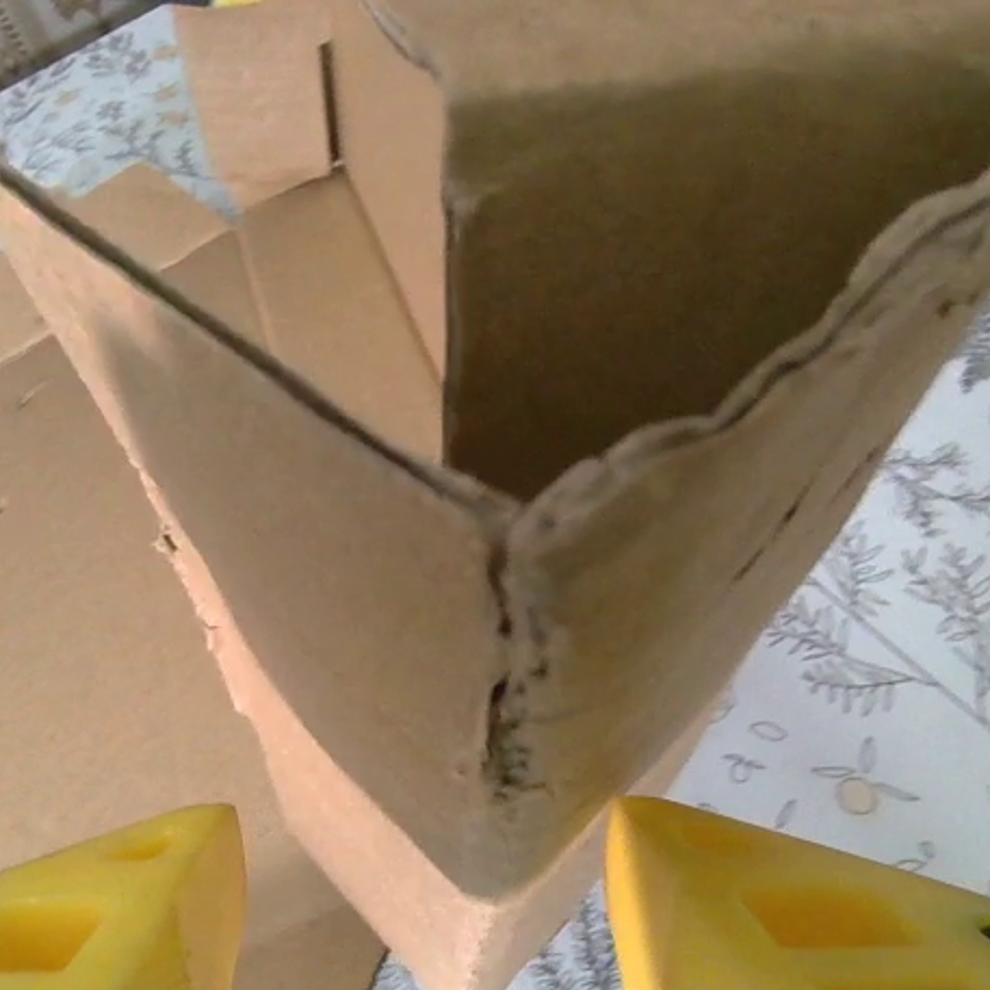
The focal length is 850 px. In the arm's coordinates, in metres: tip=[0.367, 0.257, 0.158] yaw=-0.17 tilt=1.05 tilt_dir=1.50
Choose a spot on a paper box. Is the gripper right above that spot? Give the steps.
Paper box: at (5, 694)
Spot straight below the gripper: (525, 978)
Error right in the image ≈ -0.167 m
Error up in the image ≈ 0.091 m
Image right, in the arm's axes = (cos(yaw), sin(yaw)) = (cos(-0.17), sin(-0.17)) = (0.986, -0.169)
Image up, in the arm's axes = (-sin(yaw), cos(yaw)) = (0.169, 0.986)
Move = error right × image right + error up × image up = -0.167 × (0.986, -0.169) + 0.091 × (0.169, 0.986) = (-0.149, 0.118) m
Target = tip + move = (0.367, 0.257) + (-0.149, 0.118) = (0.218, 0.375) m
Distance to move = √((-0.149)² + 0.118²) = 0.190 m
Lined up (within 0.02 m)? 0.190 ≥ 0.02, so no
